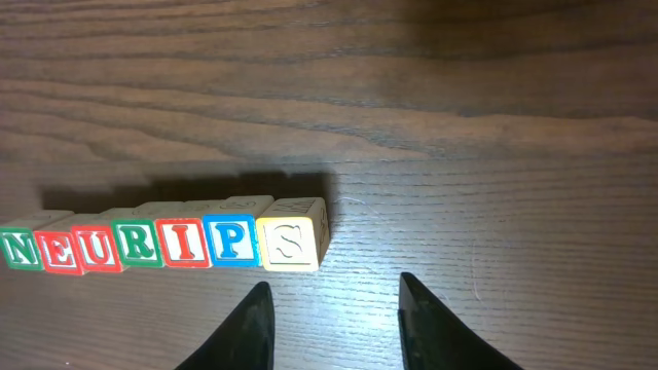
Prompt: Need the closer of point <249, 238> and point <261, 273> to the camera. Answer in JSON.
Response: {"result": "point <249, 238>"}

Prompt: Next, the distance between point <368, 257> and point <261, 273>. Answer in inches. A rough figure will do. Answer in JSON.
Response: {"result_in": 3}

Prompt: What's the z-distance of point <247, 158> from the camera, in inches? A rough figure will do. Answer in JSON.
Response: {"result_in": 8}

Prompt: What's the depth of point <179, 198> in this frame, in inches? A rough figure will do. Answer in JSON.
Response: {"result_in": 8}

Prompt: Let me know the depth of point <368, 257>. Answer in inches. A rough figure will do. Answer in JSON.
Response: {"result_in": 8}

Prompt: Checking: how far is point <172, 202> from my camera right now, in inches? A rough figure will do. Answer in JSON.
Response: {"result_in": 8}

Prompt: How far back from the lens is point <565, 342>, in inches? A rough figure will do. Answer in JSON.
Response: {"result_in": 7}

